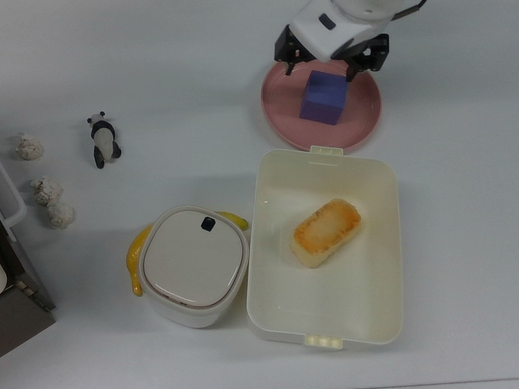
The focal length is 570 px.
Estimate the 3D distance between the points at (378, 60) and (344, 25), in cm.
15.9
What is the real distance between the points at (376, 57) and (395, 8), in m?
0.15
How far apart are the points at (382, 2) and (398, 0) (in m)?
0.03
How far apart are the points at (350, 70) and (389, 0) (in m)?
0.23
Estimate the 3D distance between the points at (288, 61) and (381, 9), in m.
0.20
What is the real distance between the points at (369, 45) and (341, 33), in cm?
13.3
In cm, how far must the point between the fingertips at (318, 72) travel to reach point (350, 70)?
4.8
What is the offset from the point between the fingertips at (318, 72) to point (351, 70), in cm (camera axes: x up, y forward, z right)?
-0.1, -2.0, 4.5
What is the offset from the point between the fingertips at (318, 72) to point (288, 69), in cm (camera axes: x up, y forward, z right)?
0.0, -2.2, -4.7
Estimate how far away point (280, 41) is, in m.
0.80
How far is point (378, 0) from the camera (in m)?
0.61
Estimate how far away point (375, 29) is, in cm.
66.2
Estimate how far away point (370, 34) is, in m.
0.67
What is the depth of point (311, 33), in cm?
65.2
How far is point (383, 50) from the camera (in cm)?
75.9
